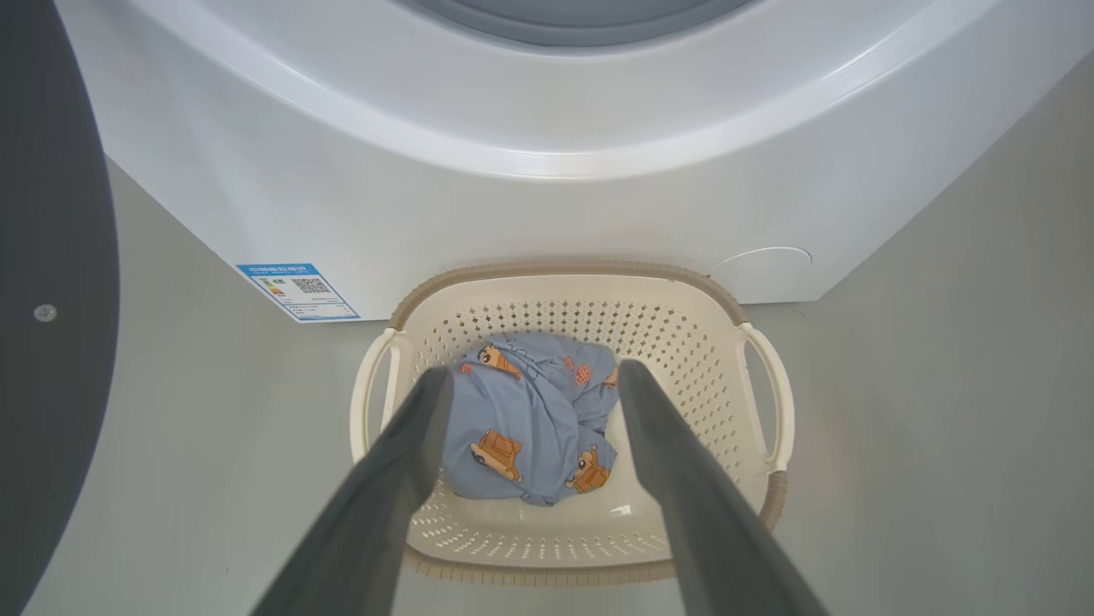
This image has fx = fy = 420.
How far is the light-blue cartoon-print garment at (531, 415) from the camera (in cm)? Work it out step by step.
True size: about 15.3 cm
Opposite edges: (525, 502), (537, 332)
Apparent size = sqrt((537 - 525)^2 + (502 - 332)^2) = 170 px
Depth = focal length * true size / apparent size = 420 * 15.3 / 170 = 37.8 cm
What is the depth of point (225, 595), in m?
0.38
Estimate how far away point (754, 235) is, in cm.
35.1
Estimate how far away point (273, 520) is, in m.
0.40
